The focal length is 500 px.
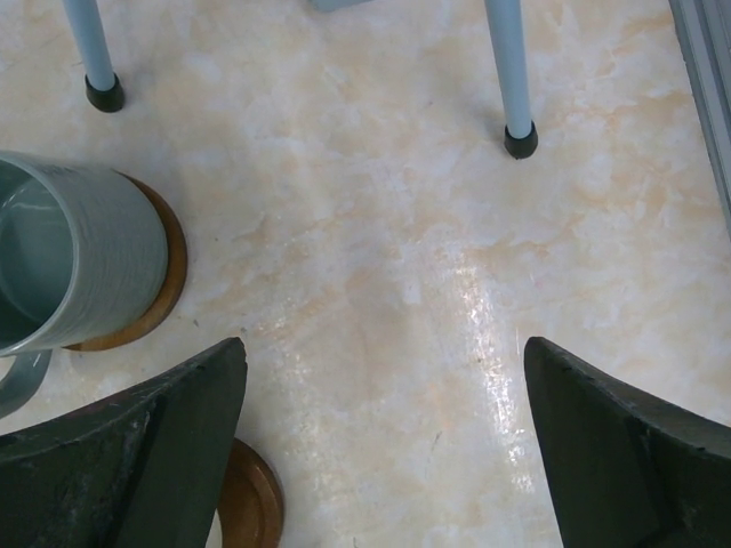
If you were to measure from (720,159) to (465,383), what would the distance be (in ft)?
0.715

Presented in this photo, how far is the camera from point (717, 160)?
0.986ft

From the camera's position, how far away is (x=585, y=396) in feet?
0.325

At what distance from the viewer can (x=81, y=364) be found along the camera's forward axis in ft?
1.028

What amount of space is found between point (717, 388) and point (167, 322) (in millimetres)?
351

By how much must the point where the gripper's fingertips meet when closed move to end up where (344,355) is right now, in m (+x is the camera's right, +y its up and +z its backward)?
(-0.019, -0.029, -0.160)

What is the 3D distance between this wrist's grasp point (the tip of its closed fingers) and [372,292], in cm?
15.9

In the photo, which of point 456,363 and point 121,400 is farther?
point 456,363

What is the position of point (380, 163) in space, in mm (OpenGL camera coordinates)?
(10, 68, -308)

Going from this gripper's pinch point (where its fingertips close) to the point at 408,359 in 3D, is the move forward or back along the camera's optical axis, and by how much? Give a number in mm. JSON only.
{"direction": "forward", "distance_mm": 158}

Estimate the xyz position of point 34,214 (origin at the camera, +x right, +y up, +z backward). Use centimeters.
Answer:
(-19.0, 3.5, -29.6)

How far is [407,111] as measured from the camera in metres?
0.307

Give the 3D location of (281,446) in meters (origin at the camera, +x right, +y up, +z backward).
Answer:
(-0.052, -0.108, -0.310)

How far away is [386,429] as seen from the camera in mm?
308

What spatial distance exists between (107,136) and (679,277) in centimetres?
36.9

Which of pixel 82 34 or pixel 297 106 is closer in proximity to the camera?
pixel 82 34

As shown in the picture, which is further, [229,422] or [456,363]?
[456,363]

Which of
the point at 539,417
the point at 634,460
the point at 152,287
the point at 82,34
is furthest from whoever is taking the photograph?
the point at 152,287

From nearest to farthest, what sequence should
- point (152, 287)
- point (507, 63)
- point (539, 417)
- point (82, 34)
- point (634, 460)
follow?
point (634, 460) < point (539, 417) < point (507, 63) < point (82, 34) < point (152, 287)

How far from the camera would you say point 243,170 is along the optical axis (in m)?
0.310

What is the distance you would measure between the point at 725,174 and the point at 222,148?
1.050 ft

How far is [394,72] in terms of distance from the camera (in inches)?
12.11

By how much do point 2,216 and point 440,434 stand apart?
285mm

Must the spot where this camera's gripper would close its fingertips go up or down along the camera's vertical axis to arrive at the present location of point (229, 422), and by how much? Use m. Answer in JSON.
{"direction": "down", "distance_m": 0.018}

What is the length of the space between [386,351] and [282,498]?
11.2cm

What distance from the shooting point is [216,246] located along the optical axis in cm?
31.1

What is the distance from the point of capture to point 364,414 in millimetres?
308
